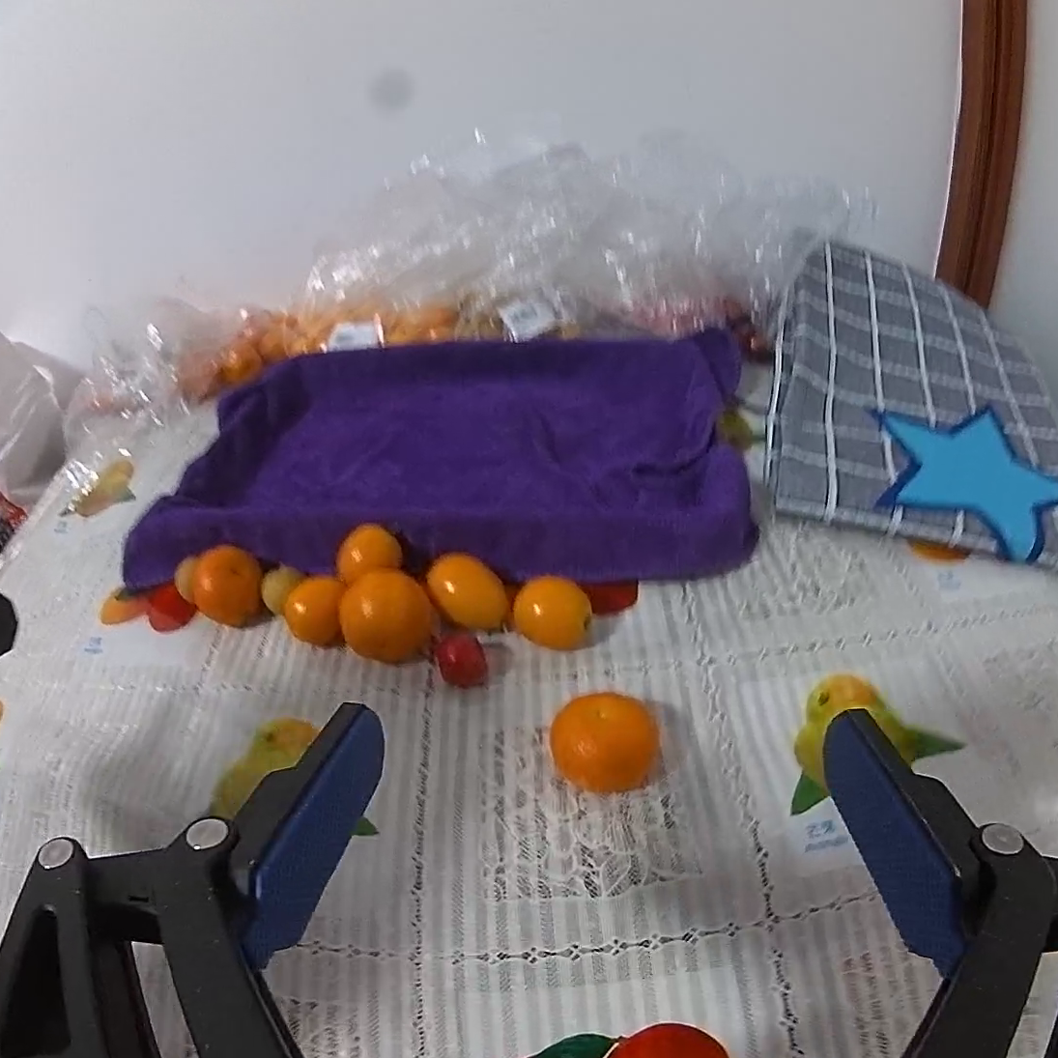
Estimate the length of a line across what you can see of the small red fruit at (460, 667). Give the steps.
Physical size ≈ 2.5 cm
Endpoints: (452, 631), (465, 688)
Apparent size = √((465 - 452)² + (688 - 631)²) = 58 px
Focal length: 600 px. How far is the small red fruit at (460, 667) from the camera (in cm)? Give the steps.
Depth = focal length · physical size / apparent size = 600 · 2.5 / 58 = 25.9 cm
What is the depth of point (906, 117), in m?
0.456
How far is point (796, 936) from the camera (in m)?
0.170
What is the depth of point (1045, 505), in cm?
30.4
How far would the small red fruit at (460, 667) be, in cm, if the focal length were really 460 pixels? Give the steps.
Depth = focal length · physical size / apparent size = 460 · 2.5 / 58 = 19.8 cm
